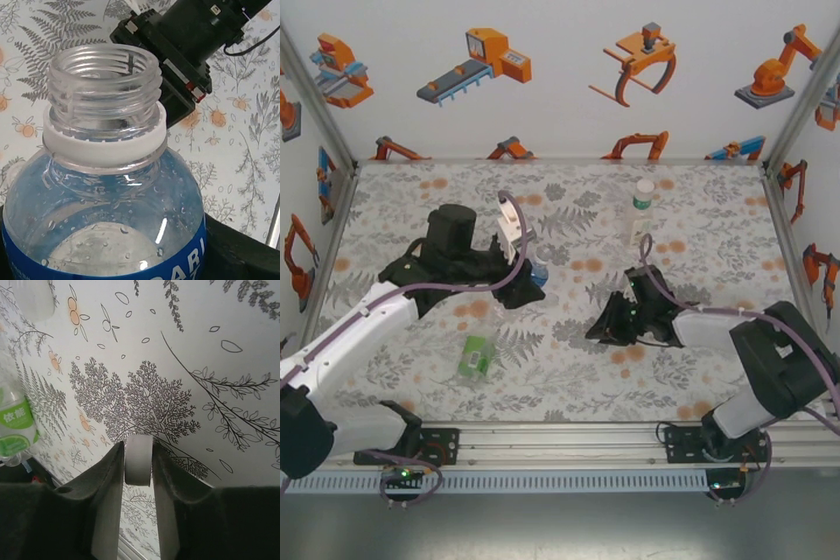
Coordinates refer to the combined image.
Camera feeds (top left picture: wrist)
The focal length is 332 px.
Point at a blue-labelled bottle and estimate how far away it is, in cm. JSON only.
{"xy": [103, 234], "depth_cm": 9.5}
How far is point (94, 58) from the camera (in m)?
0.103
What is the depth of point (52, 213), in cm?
10.0
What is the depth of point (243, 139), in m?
0.392
